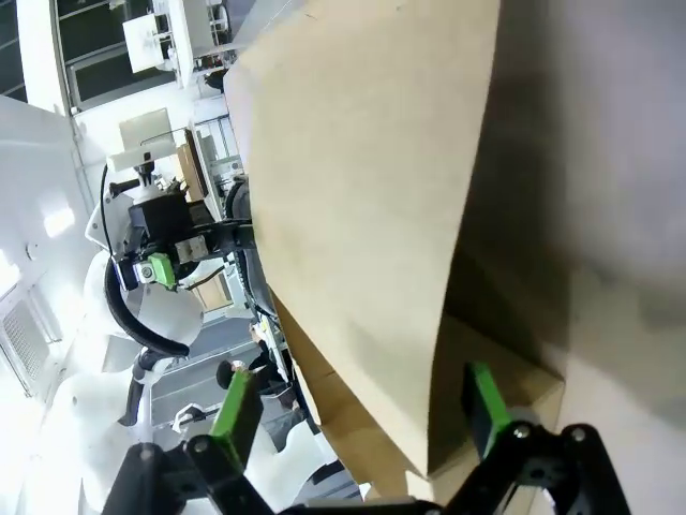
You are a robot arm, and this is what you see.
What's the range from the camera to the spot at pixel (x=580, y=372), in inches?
6.0
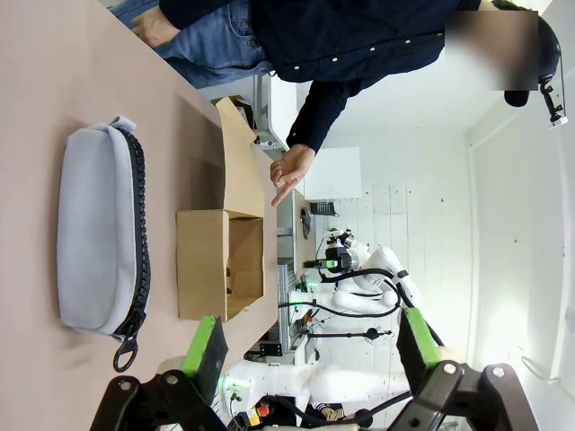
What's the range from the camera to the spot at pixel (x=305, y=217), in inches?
93.8
